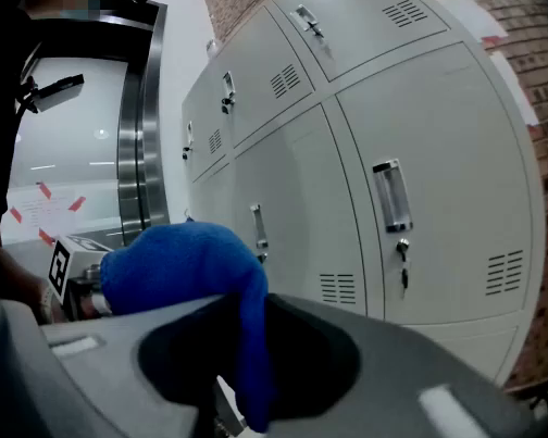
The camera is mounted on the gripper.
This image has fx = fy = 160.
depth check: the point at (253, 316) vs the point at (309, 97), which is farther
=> point at (309, 97)
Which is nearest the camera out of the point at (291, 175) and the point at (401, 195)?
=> point at (401, 195)
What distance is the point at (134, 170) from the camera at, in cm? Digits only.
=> 61.1
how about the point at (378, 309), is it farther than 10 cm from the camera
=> Yep.
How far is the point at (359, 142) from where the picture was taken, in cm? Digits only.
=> 24.8
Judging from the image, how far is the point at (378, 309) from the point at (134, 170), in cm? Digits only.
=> 101.6
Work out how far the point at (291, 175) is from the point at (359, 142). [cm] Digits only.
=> 14.2
